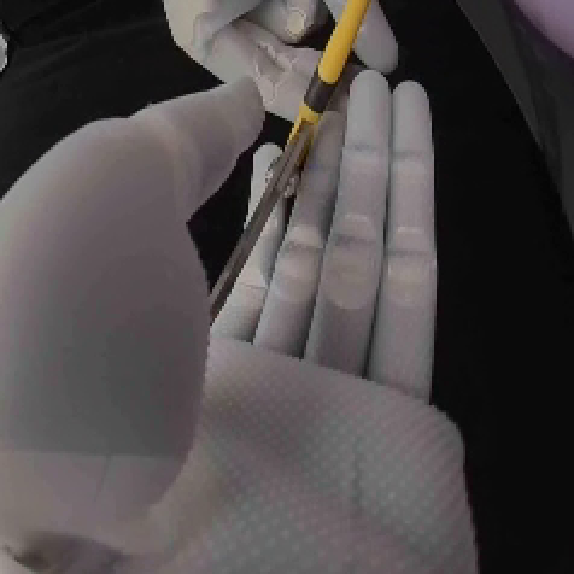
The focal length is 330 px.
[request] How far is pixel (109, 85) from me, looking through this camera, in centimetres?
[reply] Roughly 85.4 centimetres.
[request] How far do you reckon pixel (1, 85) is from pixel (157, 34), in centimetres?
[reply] Close to 89.9 centimetres.
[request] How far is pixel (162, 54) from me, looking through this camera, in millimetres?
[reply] That's 865 millimetres.
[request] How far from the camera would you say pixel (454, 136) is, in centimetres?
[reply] 67.5 centimetres, roughly.
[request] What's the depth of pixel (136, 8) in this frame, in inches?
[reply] It's 38.8 inches away.
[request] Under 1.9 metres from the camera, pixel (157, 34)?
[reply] Yep.
